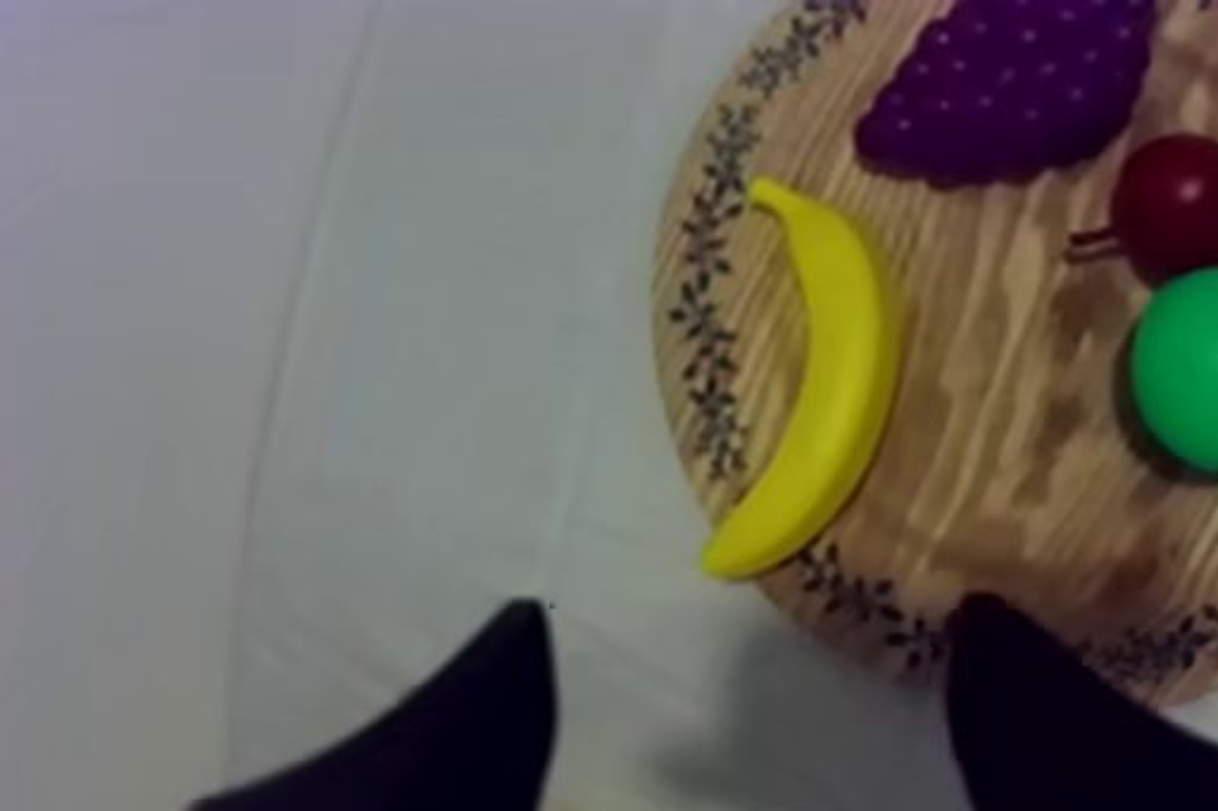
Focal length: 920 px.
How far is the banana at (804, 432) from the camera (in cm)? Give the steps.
Actual span: about 13.2 cm
Endpoints: (788, 557), (833, 210)
Span in the image = sqrt((833 - 788)^2 + (557 - 210)^2) = 350 px
Depth = focal length * actual span / span in the image = 920 * 13.2 / 350 = 34.7 cm
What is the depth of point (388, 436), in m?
0.446
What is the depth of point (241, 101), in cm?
41.2
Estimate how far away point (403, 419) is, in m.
0.443
